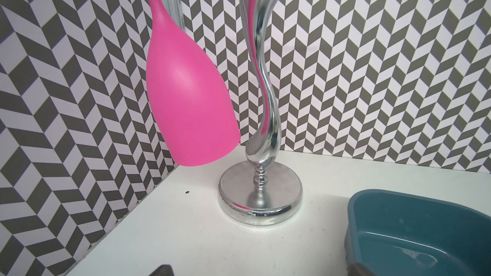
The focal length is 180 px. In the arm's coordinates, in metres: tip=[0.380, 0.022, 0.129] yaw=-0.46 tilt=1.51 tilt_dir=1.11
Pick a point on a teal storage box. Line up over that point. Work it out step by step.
Teal storage box: pixel (426, 244)
Where the gripper would land: below the image
Offset right in the image ≈ 0.232 m
Offset up in the image ≈ 0.098 m
Image right, in the arm's axes = (cos(yaw), sin(yaw)) = (cos(-0.46), sin(-0.46)) = (0.896, -0.444)
Image up, in the arm's axes = (-sin(yaw), cos(yaw)) = (0.444, 0.896)
Move = offset right * image right + offset up * image up = 0.232 * (0.896, -0.444) + 0.098 * (0.444, 0.896) = (0.251, -0.015) m
Target = tip + move = (0.380, 0.022) + (0.251, -0.015) = (0.631, 0.007) m
Length of the move = sqrt(0.251^2 + (-0.015)^2) = 0.251 m
Lined up to begin with (within 0.02 m)? 0.251 >= 0.02, so no
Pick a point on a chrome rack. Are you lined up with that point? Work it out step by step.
Chrome rack: pixel (260, 199)
Where the gripper would land: below the image
Offset right in the image ≈ 0.018 m
Offset up in the image ≈ 0.159 m
Image right, in the arm's axes = (cos(yaw), sin(yaw)) = (cos(-0.46), sin(-0.46)) = (0.896, -0.444)
Image up, in the arm's axes = (-sin(yaw), cos(yaw)) = (0.444, 0.896)
Move = offset right * image right + offset up * image up = 0.018 * (0.896, -0.444) + 0.159 * (0.444, 0.896) = (0.087, 0.134) m
Target = tip + move = (0.380, 0.022) + (0.087, 0.134) = (0.467, 0.156) m
Length of the move = sqrt(0.087^2 + 0.134^2) = 0.160 m
Lined up (within 0.02 m)? 0.160 >= 0.02, so no
